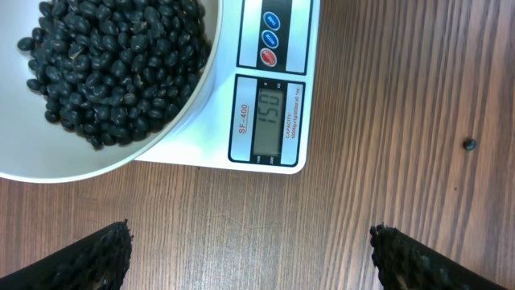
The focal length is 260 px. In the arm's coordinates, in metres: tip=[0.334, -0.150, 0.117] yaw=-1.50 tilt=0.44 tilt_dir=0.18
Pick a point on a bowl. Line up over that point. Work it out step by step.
Bowl: at (47, 156)
Spot straight below the gripper: (265, 183)
Gap right in the picture: about -0.123 m
Gap up in the picture: about 0.026 m
Picture right, in the arm's axes = (cos(yaw), sin(yaw)) = (cos(-1.50), sin(-1.50)) = (0.071, -0.997)
Picture up, in the arm's axes = (-sin(yaw), cos(yaw)) = (0.997, 0.071)
Move = gap right * picture right + gap up * picture up = -0.123 * (0.071, -0.997) + 0.026 * (0.997, 0.071) = (0.017, 0.124) m
Goal = tip + move = (0.334, -0.150) + (0.017, 0.124) = (0.351, -0.026) m
Length of the move = sqrt(0.017^2 + 0.124^2) = 0.125 m
Lined up already (within 0.02 m)? 0.125 >= 0.02, so no
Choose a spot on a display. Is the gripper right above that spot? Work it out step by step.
Display: at (267, 136)
Spot straight below the gripper: (265, 183)
Gap right in the picture: about 0.002 m
Gap up in the picture: about 0.040 m
Picture right, in the arm's axes = (cos(yaw), sin(yaw)) = (cos(-1.50), sin(-1.50)) = (0.071, -0.997)
Picture up, in the arm's axes = (-sin(yaw), cos(yaw)) = (0.997, 0.071)
Move = gap right * picture right + gap up * picture up = 0.002 * (0.071, -0.997) + 0.040 * (0.997, 0.071) = (0.040, 0.001) m
Goal = tip + move = (0.334, -0.150) + (0.040, 0.001) = (0.374, -0.149) m
Length of the move = sqrt(0.040^2 + 0.001^2) = 0.040 m
Lined up (within 0.02 m)? 0.040 >= 0.02, so no
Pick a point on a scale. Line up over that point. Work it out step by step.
Scale: at (245, 135)
Spot straight below the gripper: (265, 183)
Gap right in the picture: about -0.014 m
Gap up in the picture: about 0.040 m
Picture right, in the arm's axes = (cos(yaw), sin(yaw)) = (cos(-1.50), sin(-1.50)) = (0.071, -0.997)
Picture up, in the arm's axes = (-sin(yaw), cos(yaw)) = (0.997, 0.071)
Move = gap right * picture right + gap up * picture up = -0.014 * (0.071, -0.997) + 0.040 * (0.997, 0.071) = (0.039, 0.017) m
Goal = tip + move = (0.334, -0.150) + (0.039, 0.017) = (0.373, -0.133) m
Length of the move = sqrt(0.039^2 + 0.017^2) = 0.043 m
Lined up already (within 0.02 m)? 0.043 >= 0.02, so no
